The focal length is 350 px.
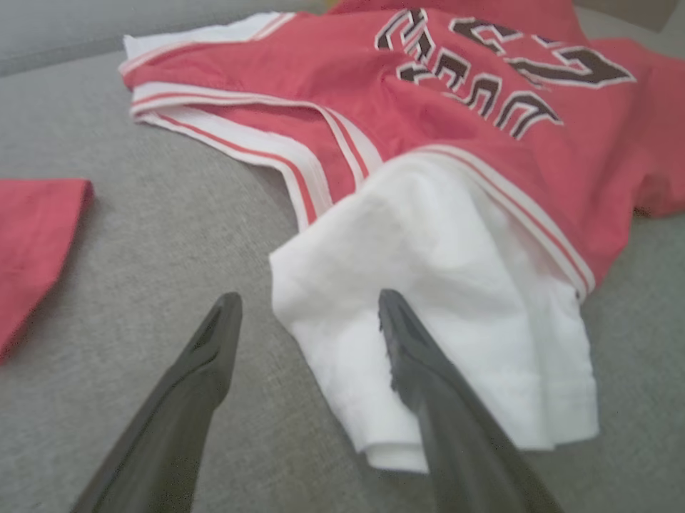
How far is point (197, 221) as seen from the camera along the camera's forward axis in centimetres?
14.8

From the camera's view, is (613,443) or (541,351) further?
(613,443)

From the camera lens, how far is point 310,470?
0.101 metres

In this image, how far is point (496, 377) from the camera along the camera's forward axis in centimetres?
9.4

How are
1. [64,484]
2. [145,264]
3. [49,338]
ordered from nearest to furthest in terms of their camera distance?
[64,484]
[49,338]
[145,264]

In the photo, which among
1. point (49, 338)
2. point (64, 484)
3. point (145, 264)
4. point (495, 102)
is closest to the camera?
point (64, 484)

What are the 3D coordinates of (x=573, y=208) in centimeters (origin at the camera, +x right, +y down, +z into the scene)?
(9.3, -1.9, 14.9)

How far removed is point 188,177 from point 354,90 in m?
0.109

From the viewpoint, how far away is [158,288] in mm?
126

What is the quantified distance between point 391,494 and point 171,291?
10.1cm

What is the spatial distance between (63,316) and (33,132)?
0.135m

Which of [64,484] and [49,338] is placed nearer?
[64,484]

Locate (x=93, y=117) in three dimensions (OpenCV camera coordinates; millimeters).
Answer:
(-145, -82, 191)

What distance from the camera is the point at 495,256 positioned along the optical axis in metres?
0.102

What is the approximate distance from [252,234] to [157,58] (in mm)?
155

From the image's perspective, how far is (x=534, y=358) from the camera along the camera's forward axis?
0.096m

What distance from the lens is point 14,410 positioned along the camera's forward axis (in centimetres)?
9.4

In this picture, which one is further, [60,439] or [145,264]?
[145,264]

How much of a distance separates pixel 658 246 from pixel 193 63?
275 millimetres

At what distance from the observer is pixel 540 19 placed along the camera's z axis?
0.906 feet

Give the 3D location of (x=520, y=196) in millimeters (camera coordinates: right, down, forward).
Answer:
(59, -20, 123)

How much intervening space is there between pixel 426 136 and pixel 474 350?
0.392ft

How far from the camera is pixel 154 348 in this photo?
11.3 cm
